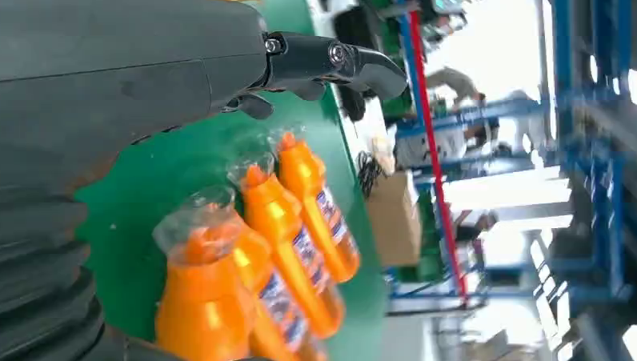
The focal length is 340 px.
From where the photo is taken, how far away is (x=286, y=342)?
36.4cm

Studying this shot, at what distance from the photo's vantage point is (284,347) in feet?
1.18

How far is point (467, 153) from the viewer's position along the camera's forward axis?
243.7 cm

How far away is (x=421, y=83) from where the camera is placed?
193.2 centimetres

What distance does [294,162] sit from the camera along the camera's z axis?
48.7 cm

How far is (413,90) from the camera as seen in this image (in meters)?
2.08

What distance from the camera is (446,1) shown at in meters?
2.77
